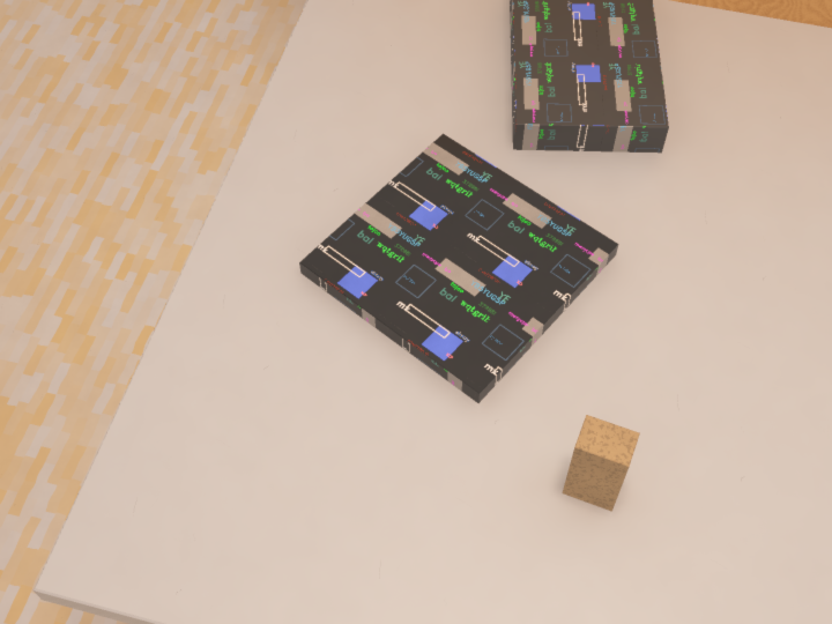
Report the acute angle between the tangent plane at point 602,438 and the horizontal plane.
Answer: Approx. 0°
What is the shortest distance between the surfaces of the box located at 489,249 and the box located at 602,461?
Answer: Approx. 105 millimetres
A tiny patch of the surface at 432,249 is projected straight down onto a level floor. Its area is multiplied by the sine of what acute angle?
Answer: Approx. 90°
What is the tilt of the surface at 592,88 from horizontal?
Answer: Approx. 0°
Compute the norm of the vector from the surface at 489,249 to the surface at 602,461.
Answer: Approx. 291 millimetres
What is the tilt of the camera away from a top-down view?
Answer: Approx. 33°
